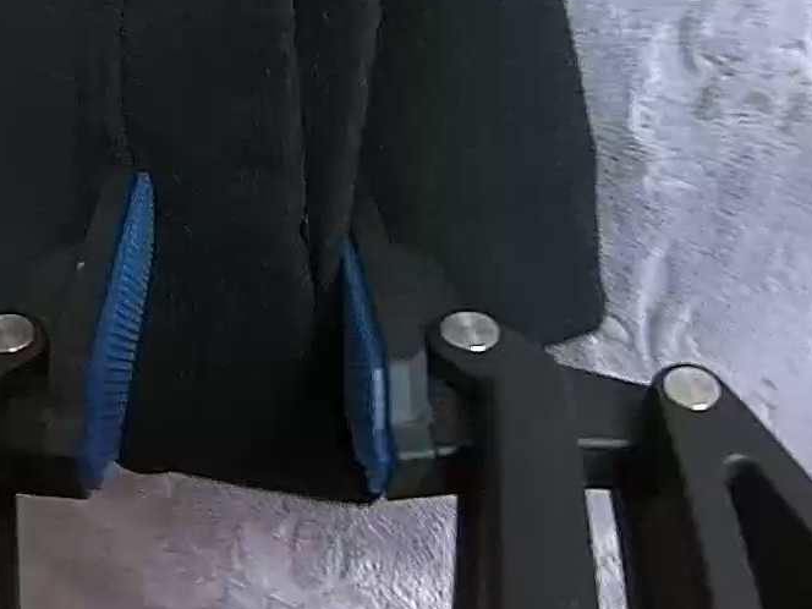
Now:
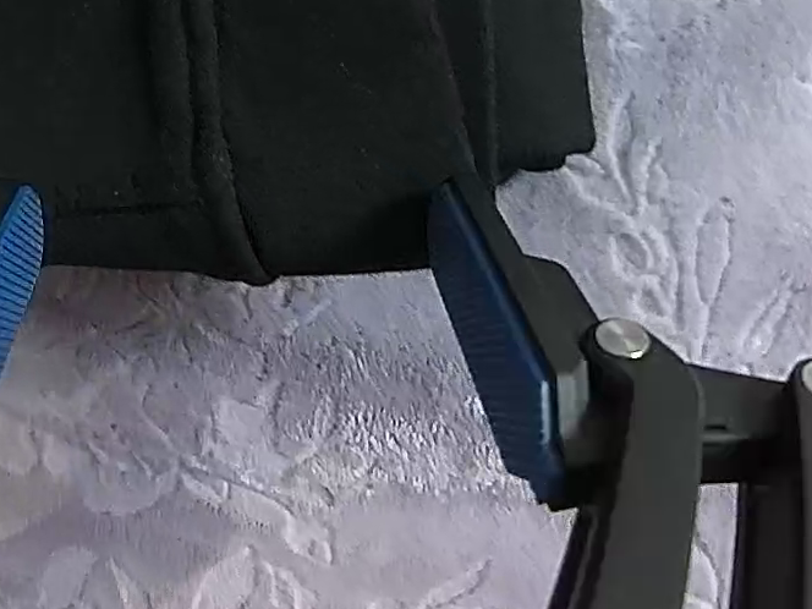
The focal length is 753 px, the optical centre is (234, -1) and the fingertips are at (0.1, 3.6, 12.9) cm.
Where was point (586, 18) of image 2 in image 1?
[609, 156]
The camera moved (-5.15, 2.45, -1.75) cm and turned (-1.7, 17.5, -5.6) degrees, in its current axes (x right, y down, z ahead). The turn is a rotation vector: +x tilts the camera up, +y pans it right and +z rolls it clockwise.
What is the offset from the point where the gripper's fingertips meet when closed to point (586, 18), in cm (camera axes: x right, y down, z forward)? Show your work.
Match in image 1: (609, 156)
Lens distortion: noticeable, but triangulation still works here
Corrected for the turn = (609, 156) rotated by (1.7, -17.5, 5.6) degrees = (338, 141)
Disparity in x = 338 - 586 = -248 px
Pixels from centre = 338 - 234 = 104 px
Depth = (focal length × move right - pixels from centre × move ahead) / disparity = (753 × (-5.15) - 104 × (-1.75)) / (-248) = (-3877.95 - (-182)) / (-248) = -3695.95 / (-248) = 14.9 cm
Right of the camera ≈ 7.5 cm
Down from the camera ≈ 0.4 cm
From the fingertips = (right, down, depth) - fingertips = (7.5, 0.4, 14.9) - (0.1, 3.6, 12.9) = (7.4, -3.2, 2.0) cm
Would the fingertips close on that exact spot? no
